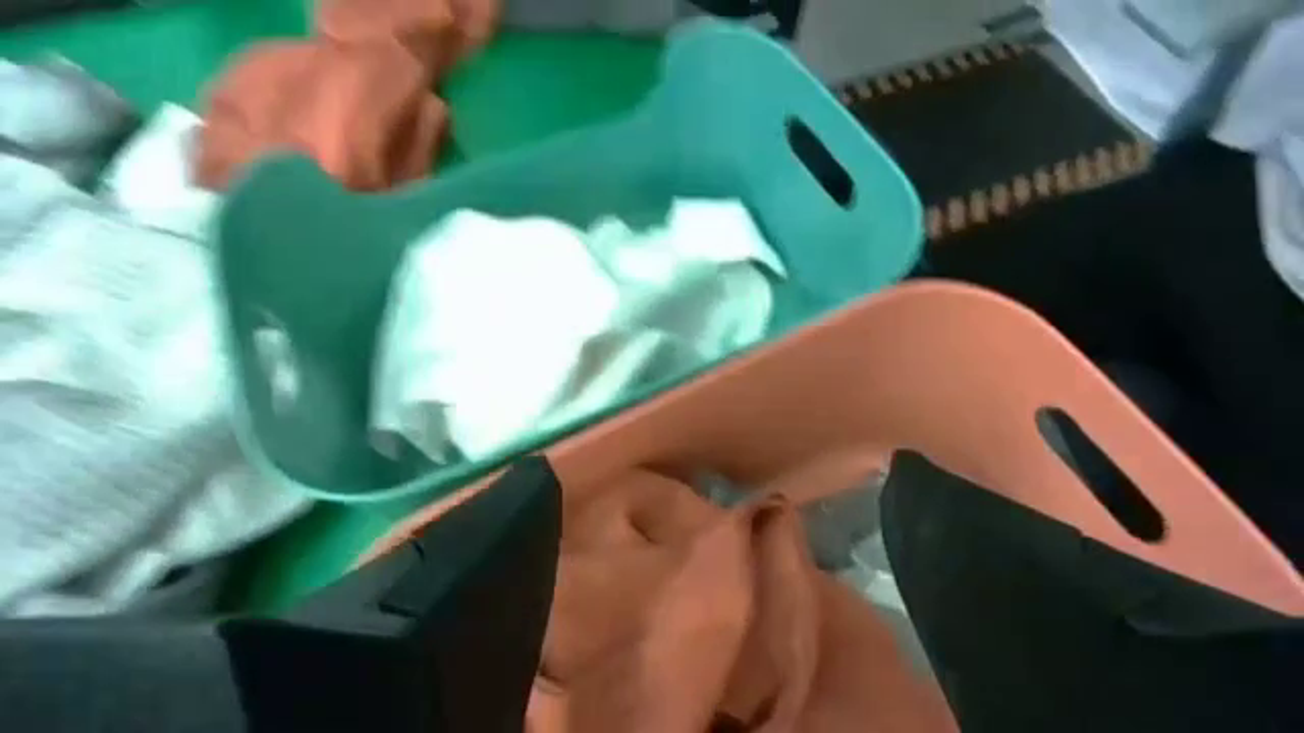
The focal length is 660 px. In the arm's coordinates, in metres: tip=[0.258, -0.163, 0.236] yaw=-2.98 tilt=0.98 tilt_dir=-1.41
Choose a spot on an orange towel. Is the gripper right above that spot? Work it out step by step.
Orange towel: at (693, 591)
Spot straight below the gripper: (692, 641)
Gap right in the image ≈ 0.000 m
Gap up in the image ≈ 0.014 m
Image right, in the arm's axes = (cos(yaw), sin(yaw)) = (cos(-2.98), sin(-2.98)) = (-0.987, -0.161)
Image up, in the arm's axes = (-sin(yaw), cos(yaw)) = (0.161, -0.987)
Move = gap right × image right + gap up × image up = 0.000 × (-0.987, -0.161) + 0.014 × (0.161, -0.987) = (0.002, -0.014) m
Target = tip + move = (0.258, -0.163) + (0.002, -0.014) = (0.260, -0.177) m
Distance to move = √(0.002² + (-0.014)²) = 0.014 m
Lined up (within 0.02 m)? 0.014 < 0.02, so yes
